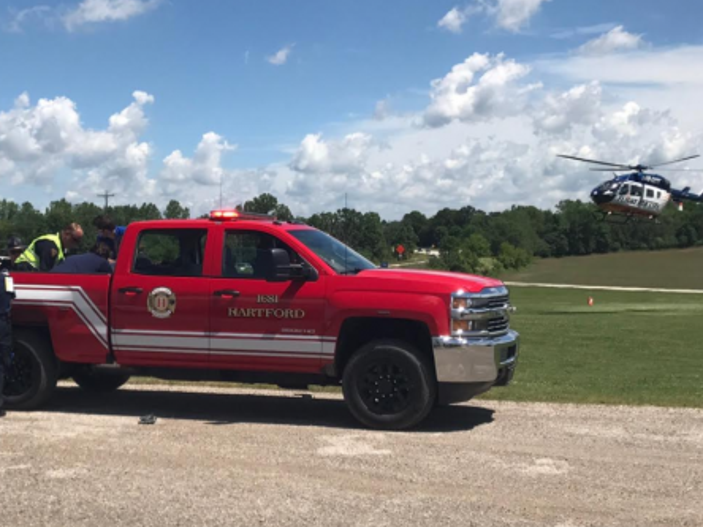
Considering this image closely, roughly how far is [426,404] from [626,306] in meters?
44.2

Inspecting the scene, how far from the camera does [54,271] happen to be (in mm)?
9547

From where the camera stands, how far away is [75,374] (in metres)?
10.4

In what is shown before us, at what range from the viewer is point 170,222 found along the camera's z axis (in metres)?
9.39

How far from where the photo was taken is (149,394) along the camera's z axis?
1103 centimetres

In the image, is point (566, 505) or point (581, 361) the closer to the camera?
point (566, 505)

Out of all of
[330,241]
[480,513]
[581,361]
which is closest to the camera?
[480,513]

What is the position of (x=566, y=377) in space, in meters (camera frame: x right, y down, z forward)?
(3.32, 1.77, 14.78)

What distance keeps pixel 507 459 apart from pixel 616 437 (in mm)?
1523

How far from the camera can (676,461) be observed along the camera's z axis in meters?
7.58

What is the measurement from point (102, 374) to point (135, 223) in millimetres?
1685

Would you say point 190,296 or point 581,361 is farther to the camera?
point 581,361

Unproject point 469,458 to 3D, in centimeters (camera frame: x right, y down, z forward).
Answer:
(93, 155, 753)

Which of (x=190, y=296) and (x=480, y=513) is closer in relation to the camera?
(x=480, y=513)

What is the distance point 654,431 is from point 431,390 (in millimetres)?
2122

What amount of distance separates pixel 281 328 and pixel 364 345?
2.68 feet

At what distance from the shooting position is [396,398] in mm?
8758

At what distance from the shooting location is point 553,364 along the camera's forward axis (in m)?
17.2

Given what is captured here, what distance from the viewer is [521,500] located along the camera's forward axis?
20.6 ft

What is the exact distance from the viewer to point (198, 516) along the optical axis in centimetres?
578

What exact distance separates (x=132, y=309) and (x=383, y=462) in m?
3.24

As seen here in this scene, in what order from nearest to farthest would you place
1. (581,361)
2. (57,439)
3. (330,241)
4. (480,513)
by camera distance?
(480,513)
(57,439)
(330,241)
(581,361)

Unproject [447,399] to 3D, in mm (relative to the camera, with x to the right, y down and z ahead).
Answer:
(881, 1258, 8739)
